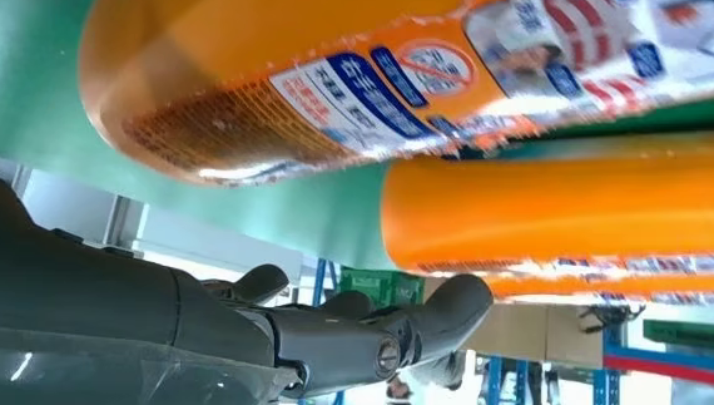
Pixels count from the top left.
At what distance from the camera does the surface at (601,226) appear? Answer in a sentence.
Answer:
The surface at (601,226) has a depth from the camera of 24.7 cm.
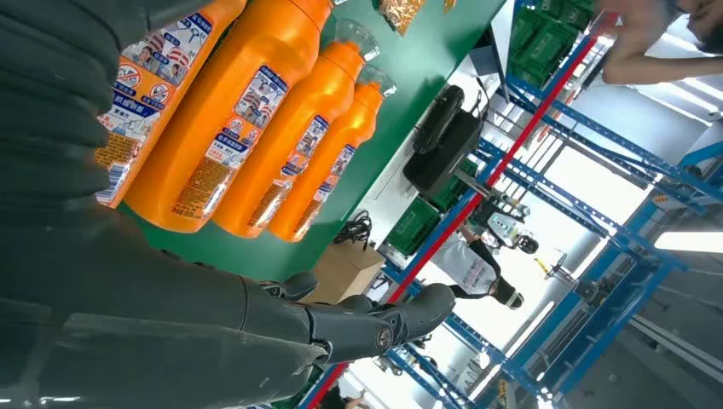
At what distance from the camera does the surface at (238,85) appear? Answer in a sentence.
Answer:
The surface at (238,85) has a depth from the camera of 31.5 cm.
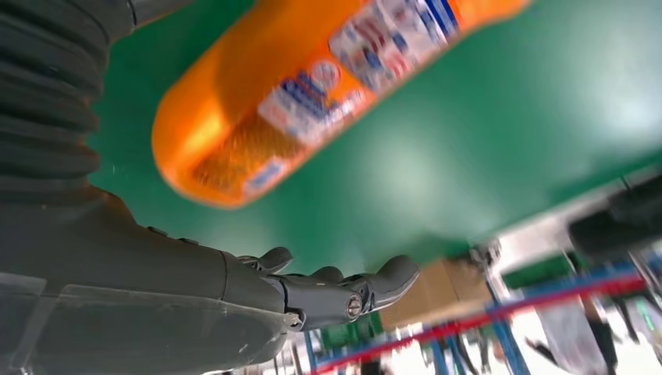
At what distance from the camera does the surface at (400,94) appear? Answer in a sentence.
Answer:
The surface at (400,94) has a depth from the camera of 27.8 cm.
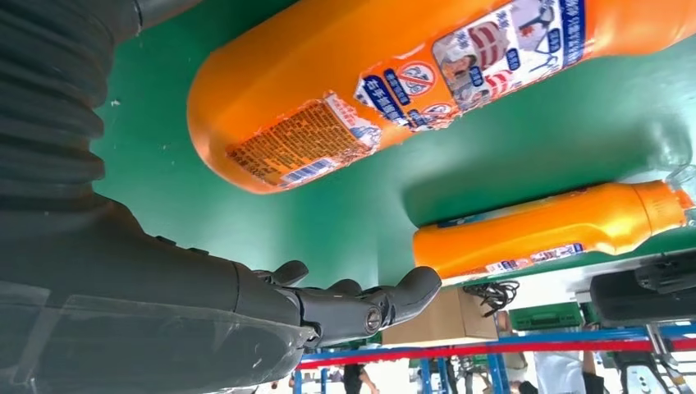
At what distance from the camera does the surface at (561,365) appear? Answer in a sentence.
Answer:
The surface at (561,365) has a depth from the camera of 244.5 cm.
